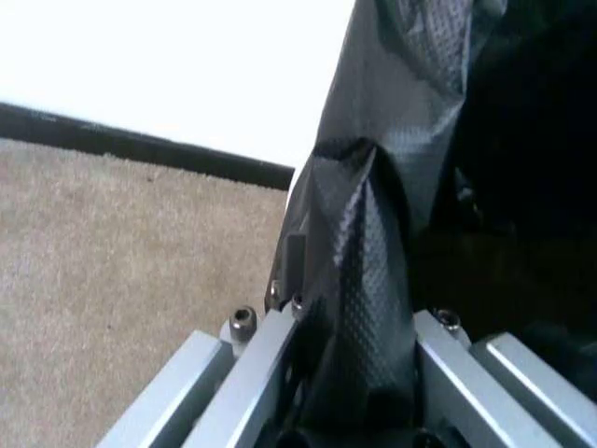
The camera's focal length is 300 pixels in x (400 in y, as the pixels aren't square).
- I want to know how far the spot at pixel (124,147) is from the spot at pixel (125,286).
(1) 10.6 cm
(2) 19.3 cm
- (2)
- Quick sanity check: the spot at pixel (125,286) more than 34 cm out from the camera?
(1) No
(2) Yes
- (2)
- What's nearer the camera in this picture, the spot at pixel (124,147) or the spot at pixel (79,79)?
(1) the spot at pixel (79,79)
(2) the spot at pixel (124,147)
- (1)
